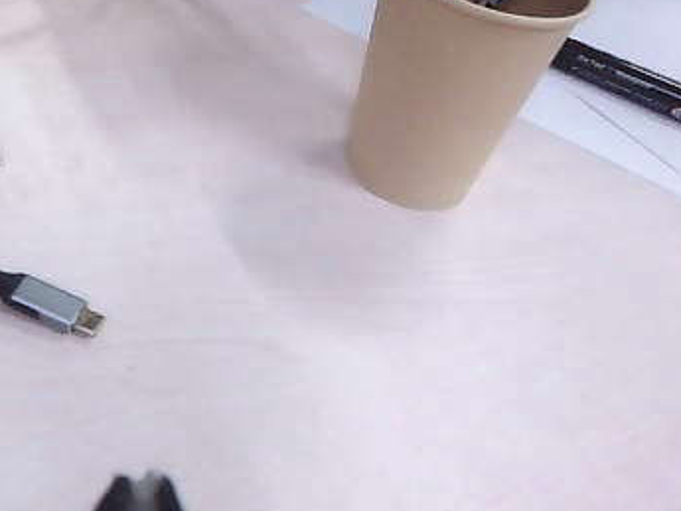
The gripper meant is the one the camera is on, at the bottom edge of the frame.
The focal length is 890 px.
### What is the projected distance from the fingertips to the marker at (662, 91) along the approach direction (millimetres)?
About 346 mm.

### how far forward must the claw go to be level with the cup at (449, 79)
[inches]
About 9 in.

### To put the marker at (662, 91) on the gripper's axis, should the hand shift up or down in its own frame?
Down.

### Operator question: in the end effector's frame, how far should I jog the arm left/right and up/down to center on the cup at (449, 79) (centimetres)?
8 cm to the right and 5 cm down.

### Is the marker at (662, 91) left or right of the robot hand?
Right.

